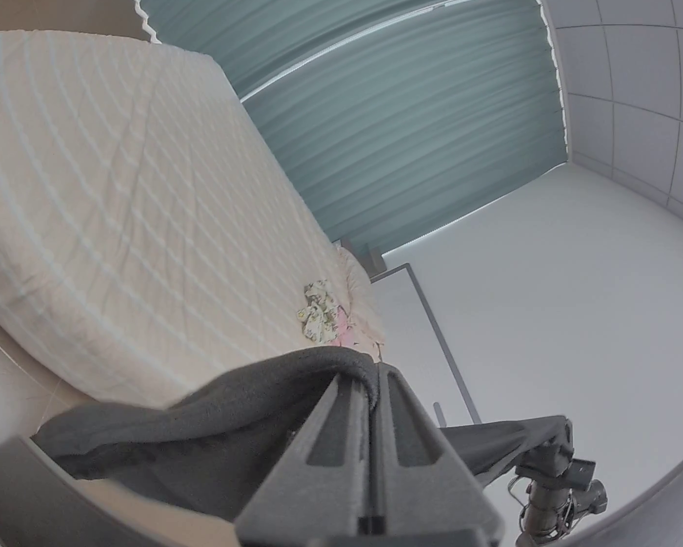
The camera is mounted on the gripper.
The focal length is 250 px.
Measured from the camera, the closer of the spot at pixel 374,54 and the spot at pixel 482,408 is the spot at pixel 482,408.
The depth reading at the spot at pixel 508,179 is 2.01 metres.
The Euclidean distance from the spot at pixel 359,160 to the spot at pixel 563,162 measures 2.21 metres.
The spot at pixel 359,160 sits 1.87 metres from the camera.
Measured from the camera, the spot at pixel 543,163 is 1.89 metres away.
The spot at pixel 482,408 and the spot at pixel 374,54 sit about 2.30 metres from each other.
